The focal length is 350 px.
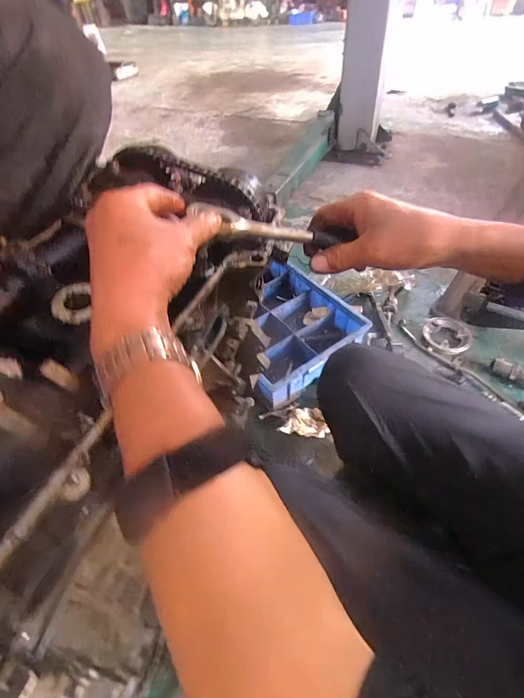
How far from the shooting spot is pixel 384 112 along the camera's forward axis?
6.674 ft

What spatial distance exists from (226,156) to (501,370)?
5.824 ft

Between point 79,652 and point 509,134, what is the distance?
255.7 centimetres

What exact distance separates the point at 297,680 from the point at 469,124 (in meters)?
2.640

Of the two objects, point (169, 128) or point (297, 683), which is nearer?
point (297, 683)

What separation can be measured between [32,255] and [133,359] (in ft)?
0.706

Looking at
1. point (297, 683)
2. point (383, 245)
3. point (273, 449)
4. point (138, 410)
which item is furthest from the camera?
point (273, 449)

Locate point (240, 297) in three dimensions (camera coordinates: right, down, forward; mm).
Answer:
(-51, -128, 840)

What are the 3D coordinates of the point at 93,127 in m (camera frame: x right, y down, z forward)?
(-0.182, -0.240, 0.362)

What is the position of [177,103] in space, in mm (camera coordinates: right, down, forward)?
(-596, -1732, 2327)

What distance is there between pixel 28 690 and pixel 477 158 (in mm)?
2126

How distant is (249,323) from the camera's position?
864 mm

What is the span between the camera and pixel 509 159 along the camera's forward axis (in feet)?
5.034

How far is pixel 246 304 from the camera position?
33.45 inches

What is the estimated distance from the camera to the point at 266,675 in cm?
12.7

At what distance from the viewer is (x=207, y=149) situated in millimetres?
1920

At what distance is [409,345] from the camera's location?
89.8cm

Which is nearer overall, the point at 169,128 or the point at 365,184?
the point at 365,184

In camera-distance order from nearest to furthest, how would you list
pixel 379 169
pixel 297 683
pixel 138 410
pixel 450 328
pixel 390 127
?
pixel 297 683, pixel 138 410, pixel 450 328, pixel 379 169, pixel 390 127

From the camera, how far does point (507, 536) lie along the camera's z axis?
0.327 m

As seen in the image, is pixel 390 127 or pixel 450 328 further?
pixel 390 127

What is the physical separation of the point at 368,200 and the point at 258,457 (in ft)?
1.883

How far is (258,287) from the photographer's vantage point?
2.750ft
